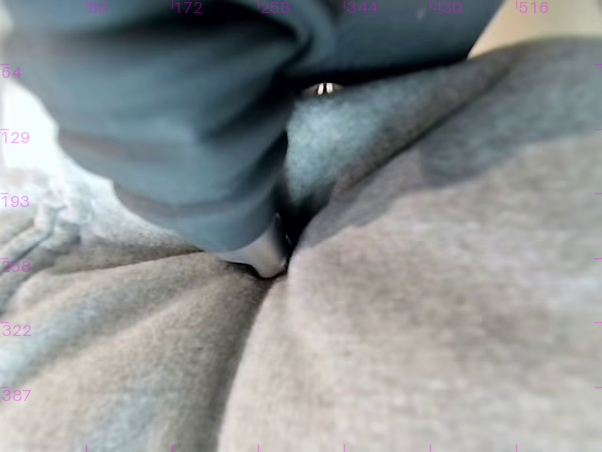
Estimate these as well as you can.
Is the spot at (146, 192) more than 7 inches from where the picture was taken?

no

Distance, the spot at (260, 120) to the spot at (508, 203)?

Around 2.3 inches.

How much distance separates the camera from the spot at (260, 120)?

Approximately 2.7 inches.

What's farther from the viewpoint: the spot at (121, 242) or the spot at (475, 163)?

The spot at (121, 242) is farther.

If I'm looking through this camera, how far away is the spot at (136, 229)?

About 3.8 inches.

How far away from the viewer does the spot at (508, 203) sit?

It's roughly 2.6 inches from the lens.

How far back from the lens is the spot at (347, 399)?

The camera is 2.7 inches from the spot at (347, 399).

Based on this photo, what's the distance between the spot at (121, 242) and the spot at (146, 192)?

The distance is about 1.2 inches.

